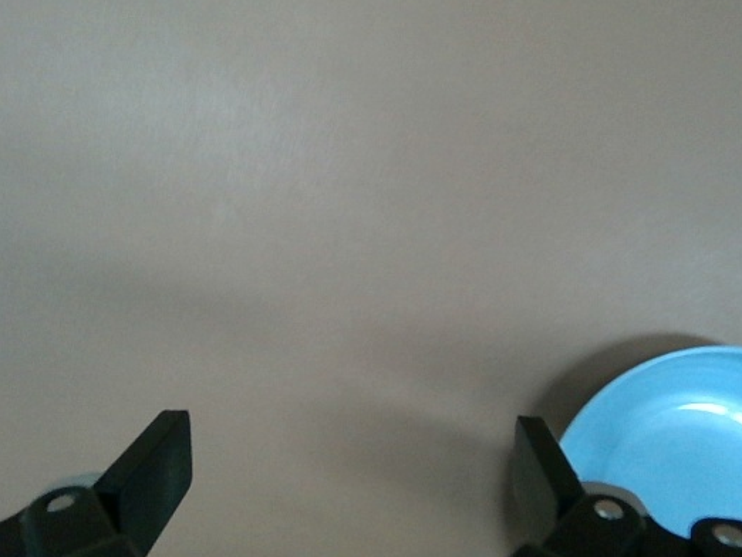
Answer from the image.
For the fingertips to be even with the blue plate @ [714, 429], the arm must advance 153 mm.
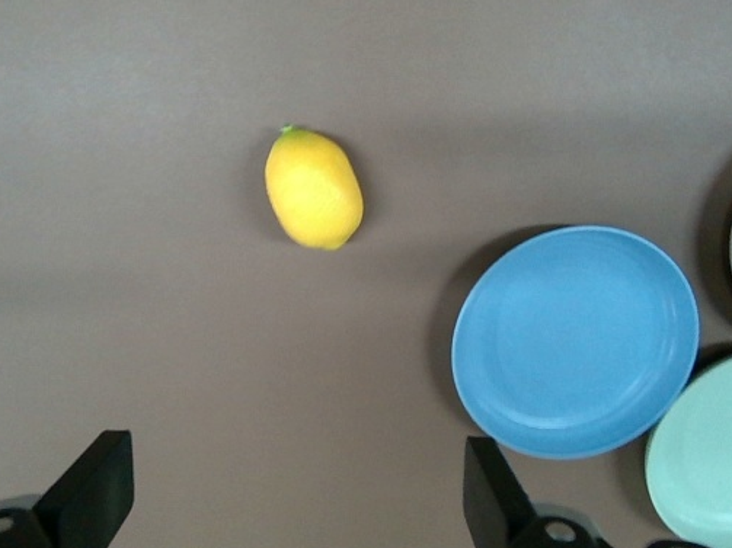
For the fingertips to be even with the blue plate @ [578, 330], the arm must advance 296 mm.
